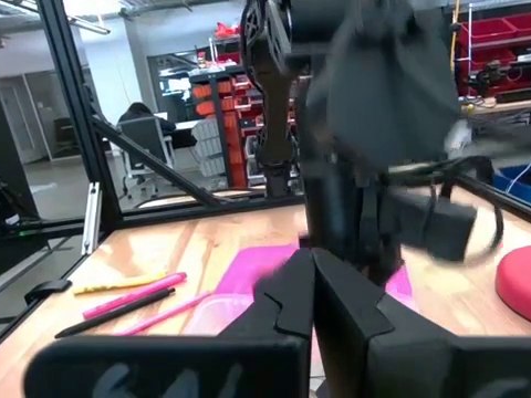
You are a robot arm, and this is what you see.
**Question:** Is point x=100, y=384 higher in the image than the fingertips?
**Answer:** No.

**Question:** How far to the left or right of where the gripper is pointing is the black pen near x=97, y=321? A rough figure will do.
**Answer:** I need to move sideways to line up with the black pen near x=97, y=321, and the move is 224 mm left.

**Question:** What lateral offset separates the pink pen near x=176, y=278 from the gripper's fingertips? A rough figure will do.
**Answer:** With respect to the gripper tips, the lateral displacement of the pink pen near x=176, y=278 is 148 mm left.

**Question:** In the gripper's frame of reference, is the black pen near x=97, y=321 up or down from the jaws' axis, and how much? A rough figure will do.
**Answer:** In the tool frame, the vertical correction needed to align with the black pen near x=97, y=321 is 230 mm down.

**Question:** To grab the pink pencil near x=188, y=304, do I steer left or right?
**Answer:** Relative to the gripper, the pink pencil near x=188, y=304 is on the left.

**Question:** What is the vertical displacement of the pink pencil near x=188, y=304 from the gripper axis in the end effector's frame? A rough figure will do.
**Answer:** Looking through the wrist camera, the vertical separation between the gripper's forward line and the pink pencil near x=188, y=304 is 216 mm down.

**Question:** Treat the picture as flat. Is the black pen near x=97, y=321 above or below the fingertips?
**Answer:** In the picture, the black pen near x=97, y=321 is below the fingertips.

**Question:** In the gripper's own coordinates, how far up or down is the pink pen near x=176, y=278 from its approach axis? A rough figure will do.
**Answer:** Seen from the wrist camera, the pink pen near x=176, y=278 sits off the gripper axis vertically, at 219 mm down.

